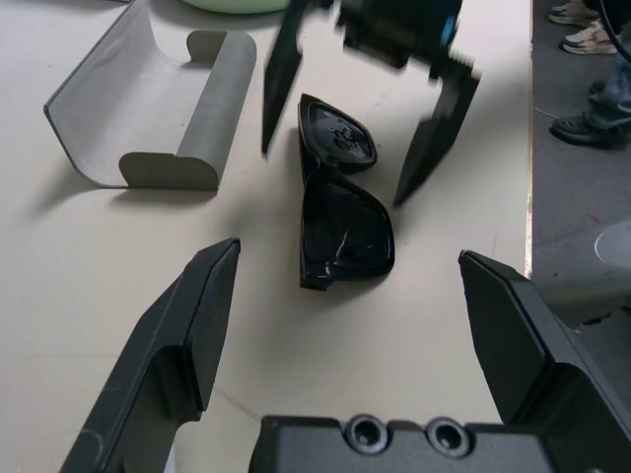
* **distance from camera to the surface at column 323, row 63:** 33.2 centimetres.
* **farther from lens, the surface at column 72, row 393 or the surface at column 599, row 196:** The surface at column 599, row 196.
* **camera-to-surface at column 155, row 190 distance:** 24.5 centimetres.
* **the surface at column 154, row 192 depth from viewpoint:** 24.4 centimetres.
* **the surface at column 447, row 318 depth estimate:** 19.2 centimetres.
